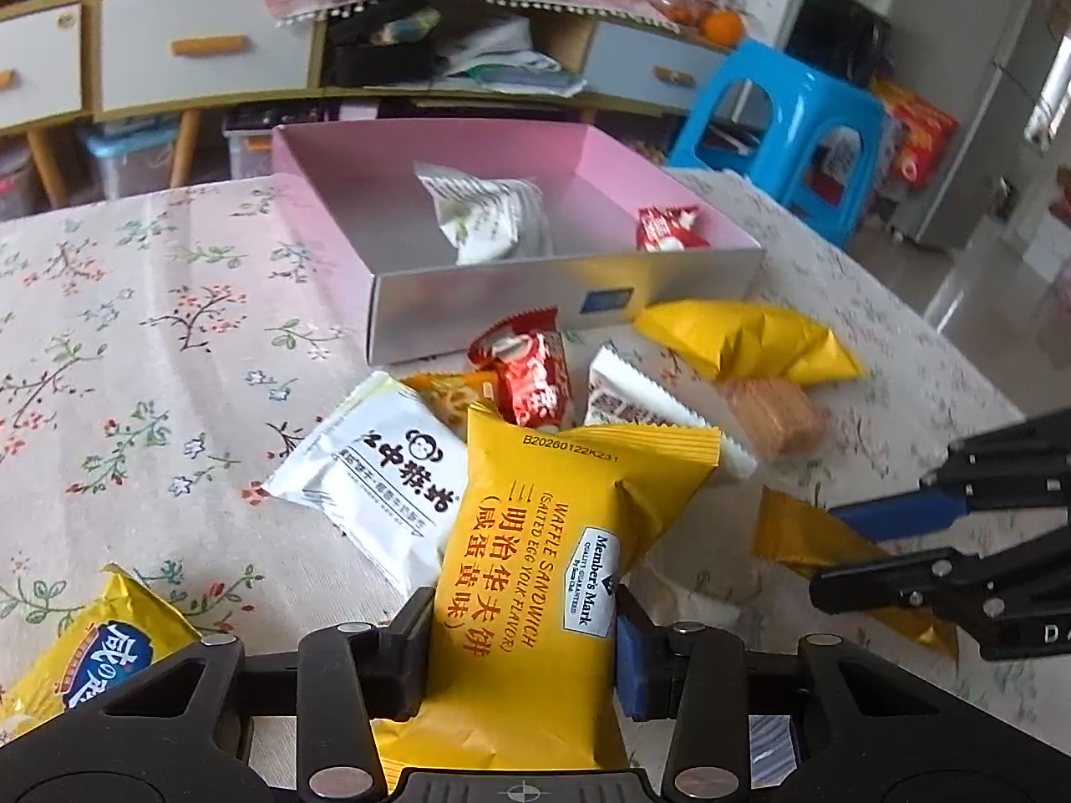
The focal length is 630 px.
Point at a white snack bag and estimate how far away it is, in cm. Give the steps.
Location: (378, 466)
Edge pixels: (348, 535), (436, 419)
Size in the image = sqrt((436 - 348)**2 + (535 - 419)**2) = 146 px
Physical size ~ 4.9 cm
Depth = focal length * physical size / size in the image = 630 * 4.9 / 146 = 21.1 cm
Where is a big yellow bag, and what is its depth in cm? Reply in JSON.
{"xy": [722, 338], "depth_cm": 28.2}
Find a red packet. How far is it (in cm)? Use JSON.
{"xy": [522, 346], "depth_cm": 24.8}
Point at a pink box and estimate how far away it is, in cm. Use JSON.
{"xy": [350, 195], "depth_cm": 36.7}
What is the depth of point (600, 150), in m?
0.45
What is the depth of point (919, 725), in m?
0.06
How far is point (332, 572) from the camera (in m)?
0.20
